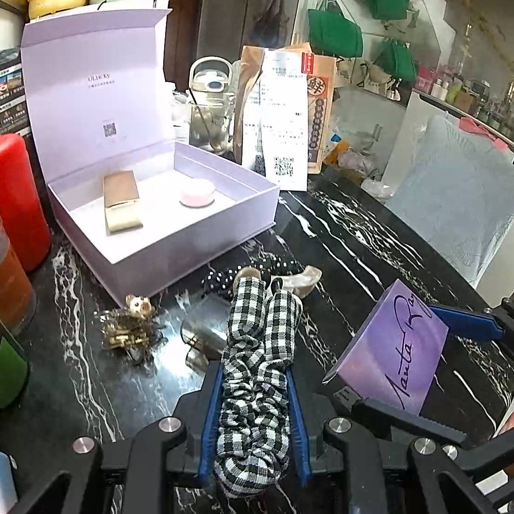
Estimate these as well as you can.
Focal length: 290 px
Which has more distance from the camera: the open lilac gift box seen at (179, 241) or the gold trinket? open lilac gift box
How far into the scene is the black-and-white checked scrunchie, counting from the camera (cm)? Digits only. 11.3
Edge to edge, how wide is the pink jar (cm)? Digits only. 4.6
the pink jar vs the gold box seen at (121, 199), which is further away pink jar
